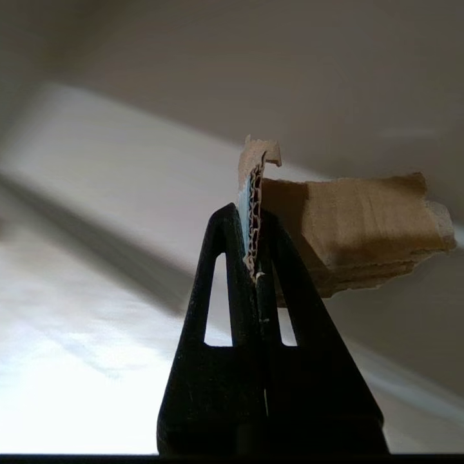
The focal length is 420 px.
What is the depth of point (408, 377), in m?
0.164
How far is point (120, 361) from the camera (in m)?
0.655
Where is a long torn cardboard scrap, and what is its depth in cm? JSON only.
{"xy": [364, 224], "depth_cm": 13.5}
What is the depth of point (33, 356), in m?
0.696
